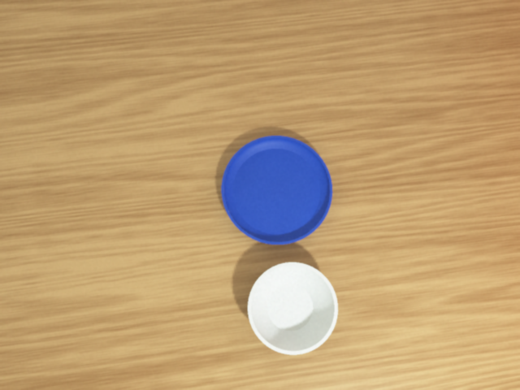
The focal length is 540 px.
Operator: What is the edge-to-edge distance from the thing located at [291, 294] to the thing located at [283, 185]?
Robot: about 2.9 cm
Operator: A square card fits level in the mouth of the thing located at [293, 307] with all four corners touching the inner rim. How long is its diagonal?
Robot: about 9.5 cm
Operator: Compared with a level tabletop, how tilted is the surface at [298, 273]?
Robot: about 58°
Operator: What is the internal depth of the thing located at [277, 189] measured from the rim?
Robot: about 1.1 cm
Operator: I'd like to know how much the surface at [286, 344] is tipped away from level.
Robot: about 61°
